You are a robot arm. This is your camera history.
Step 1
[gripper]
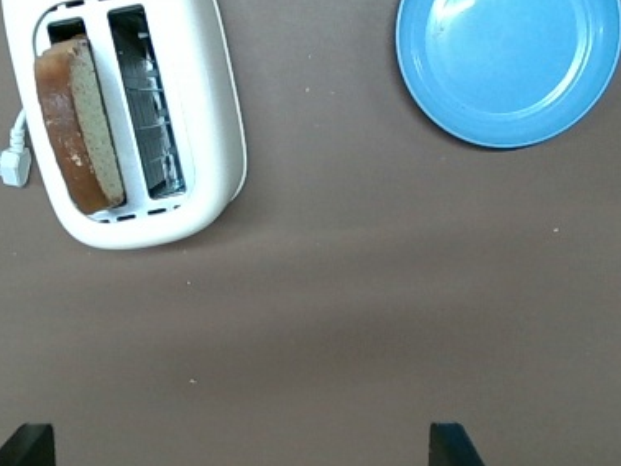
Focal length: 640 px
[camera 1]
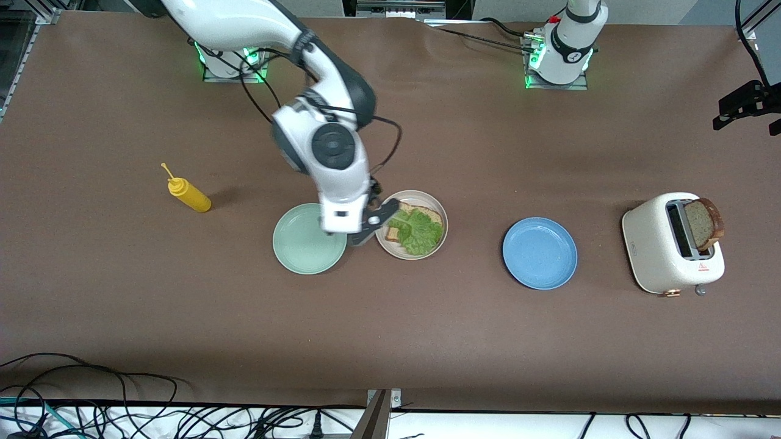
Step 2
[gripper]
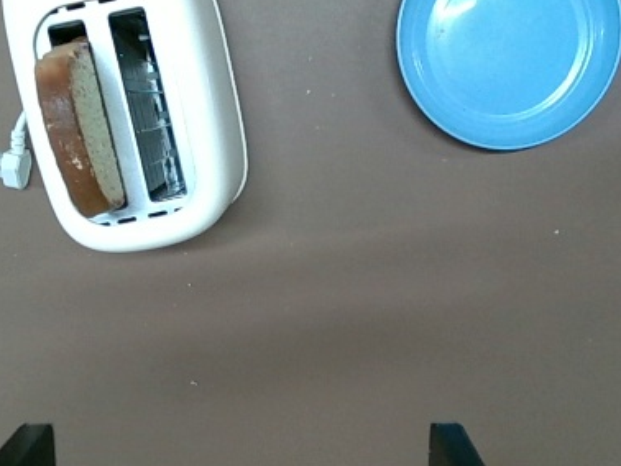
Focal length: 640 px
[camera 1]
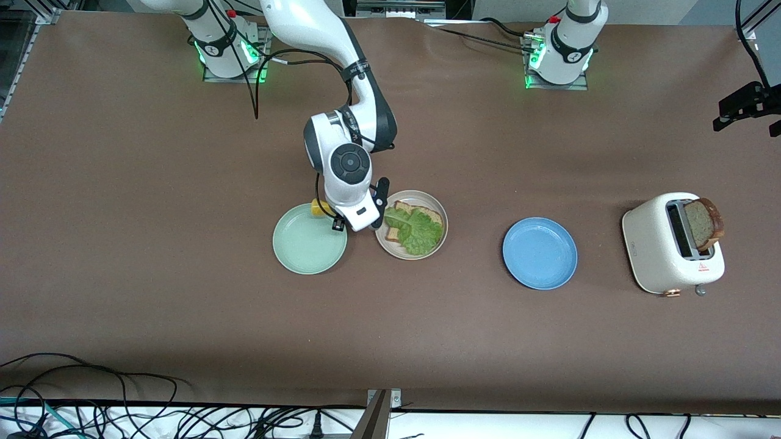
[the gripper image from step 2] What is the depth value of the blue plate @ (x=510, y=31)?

56.5 centimetres.

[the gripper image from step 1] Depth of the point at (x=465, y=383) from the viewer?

64.2 centimetres.

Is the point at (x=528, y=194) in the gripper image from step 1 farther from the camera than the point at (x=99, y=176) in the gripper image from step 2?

Yes.

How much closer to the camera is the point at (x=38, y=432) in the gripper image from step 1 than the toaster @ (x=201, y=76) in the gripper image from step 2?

27.6 centimetres.

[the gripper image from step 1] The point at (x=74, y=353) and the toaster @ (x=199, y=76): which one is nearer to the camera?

The toaster @ (x=199, y=76).

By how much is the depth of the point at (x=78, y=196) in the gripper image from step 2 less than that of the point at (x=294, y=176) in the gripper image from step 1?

22.4 centimetres.

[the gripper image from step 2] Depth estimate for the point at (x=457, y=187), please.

60.1 centimetres.

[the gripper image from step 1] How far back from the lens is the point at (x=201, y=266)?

60.9 centimetres.

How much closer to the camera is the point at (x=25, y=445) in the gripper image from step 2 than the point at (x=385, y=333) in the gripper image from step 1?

49.1 centimetres.

